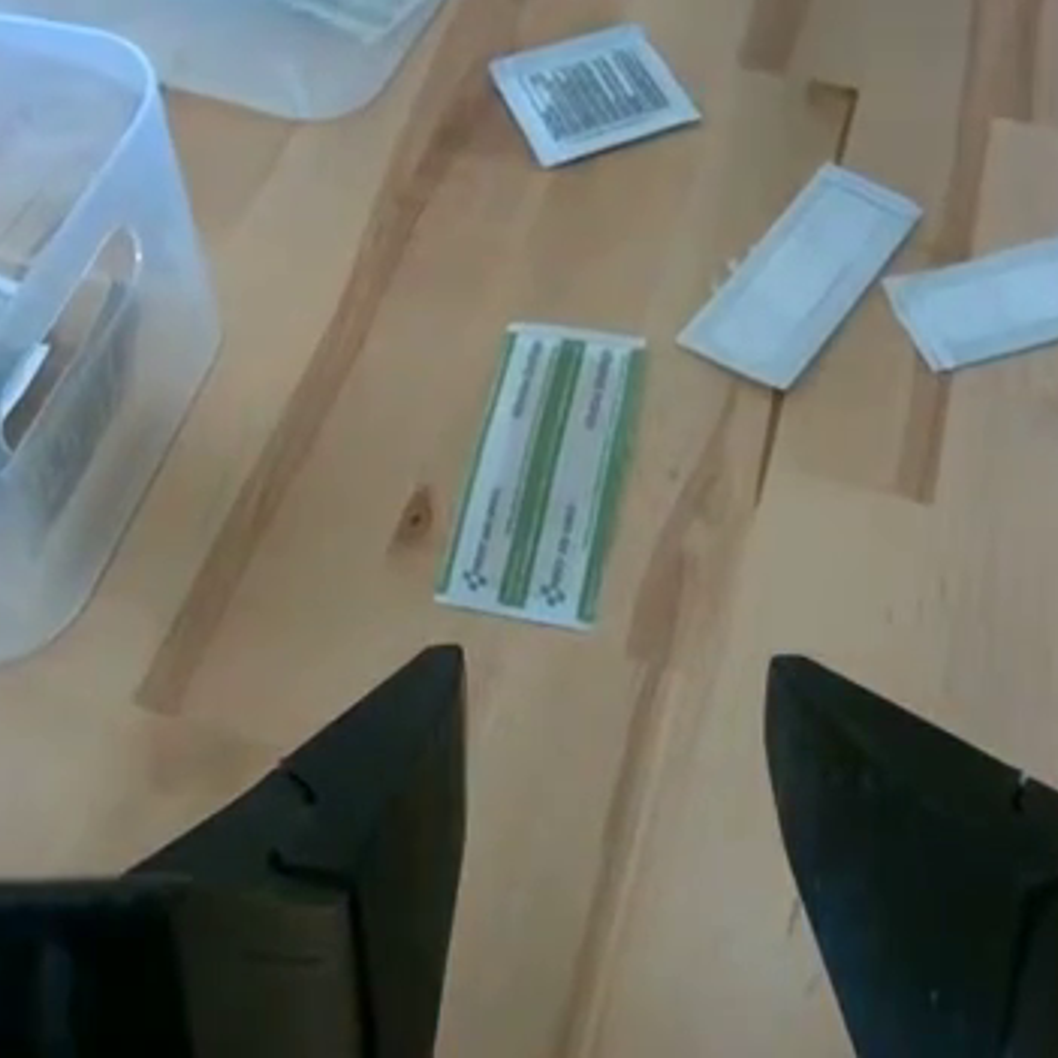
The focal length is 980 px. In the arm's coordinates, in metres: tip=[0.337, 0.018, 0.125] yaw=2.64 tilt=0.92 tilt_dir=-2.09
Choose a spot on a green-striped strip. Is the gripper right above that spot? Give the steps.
Green-striped strip: pixel (547, 468)
Spot straight below the gripper: (579, 908)
Offset right in the image ≈ -0.006 m
Offset up in the image ≈ 0.109 m
Image right, in the arm's axes = (cos(yaw), sin(yaw)) = (cos(2.64), sin(2.64)) = (-0.877, 0.481)
Image up, in the arm's axes = (-sin(yaw), cos(yaw)) = (-0.481, -0.877)
Move = offset right × image right + offset up × image up = -0.006 × (-0.877, 0.481) + 0.109 × (-0.481, -0.877) = (-0.047, -0.098) m
Goal = tip + move = (0.337, 0.018) + (-0.047, -0.098) = (0.290, -0.080) m
Length of the move = √((-0.047)² + (-0.098)²) = 0.109 m
Lined up (within 0.02 m)? 0.109 ≥ 0.02, so no
